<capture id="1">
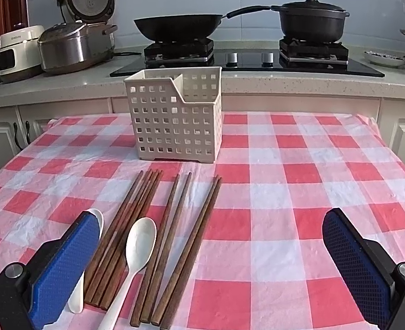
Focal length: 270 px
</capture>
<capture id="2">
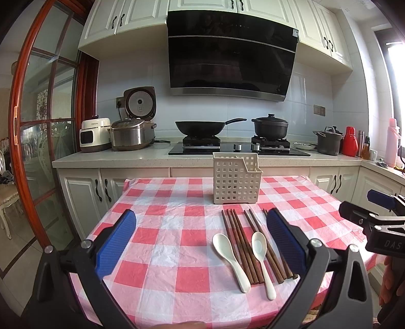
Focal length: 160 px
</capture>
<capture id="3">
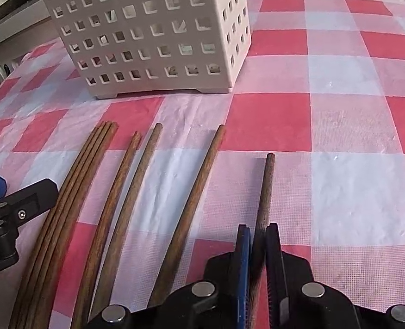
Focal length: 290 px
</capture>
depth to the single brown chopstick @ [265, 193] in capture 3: 14.4 cm
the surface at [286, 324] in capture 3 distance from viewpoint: 6.3 cm
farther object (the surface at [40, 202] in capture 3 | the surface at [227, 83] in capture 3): The surface at [227, 83] in capture 3
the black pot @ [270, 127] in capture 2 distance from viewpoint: 87.1 cm
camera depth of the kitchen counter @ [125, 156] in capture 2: 72.6 cm
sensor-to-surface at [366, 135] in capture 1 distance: 50.7 cm
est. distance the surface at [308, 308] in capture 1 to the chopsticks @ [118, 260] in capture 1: 20.4 cm
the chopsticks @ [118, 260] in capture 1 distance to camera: 28.1 cm
